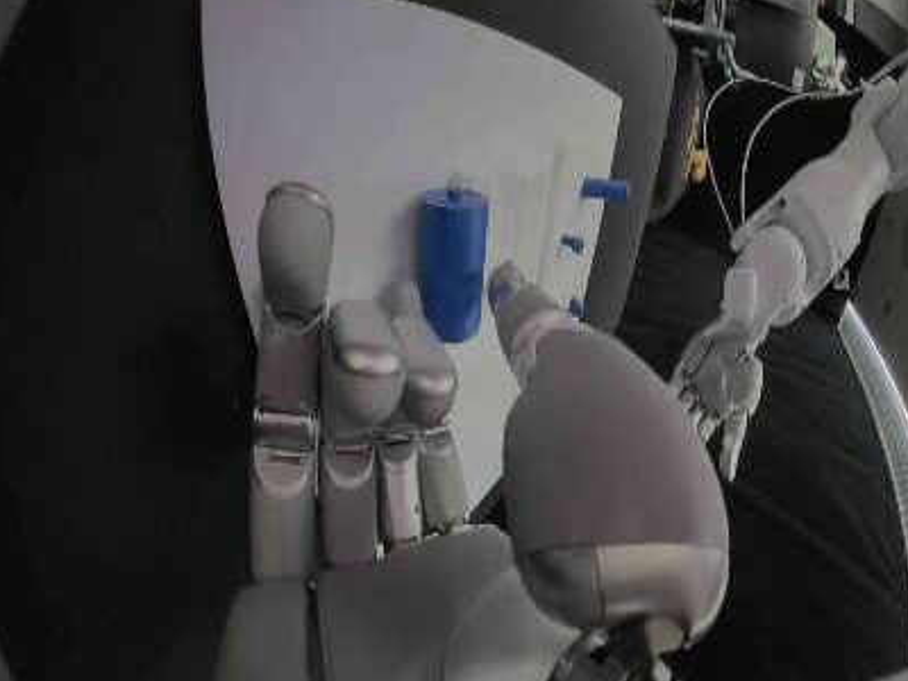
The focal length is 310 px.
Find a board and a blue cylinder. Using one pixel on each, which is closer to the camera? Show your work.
Board: pixel (371, 82), depth ≈ 10.2 cm
Blue cylinder: pixel (452, 259), depth ≈ 13.7 cm
Compare the depths: 10.2 < 13.7
Answer: board
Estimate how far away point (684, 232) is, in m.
2.456
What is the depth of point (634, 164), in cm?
41.5
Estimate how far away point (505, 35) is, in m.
0.141
